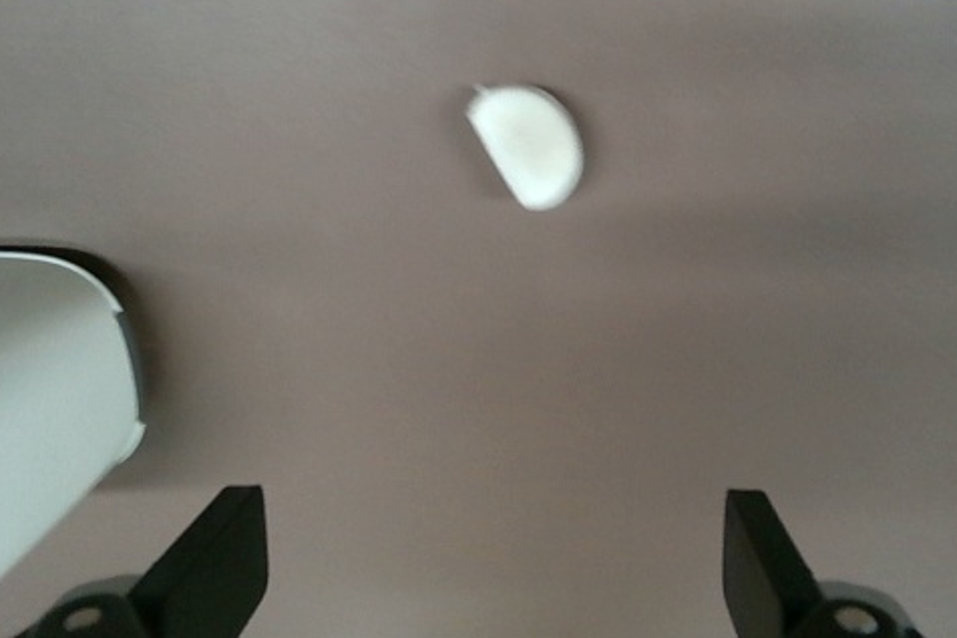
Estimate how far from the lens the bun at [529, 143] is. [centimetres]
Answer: around 37.6 centimetres
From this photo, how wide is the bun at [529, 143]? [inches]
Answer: around 1.8 inches
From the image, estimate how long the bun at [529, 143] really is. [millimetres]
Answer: around 64 millimetres
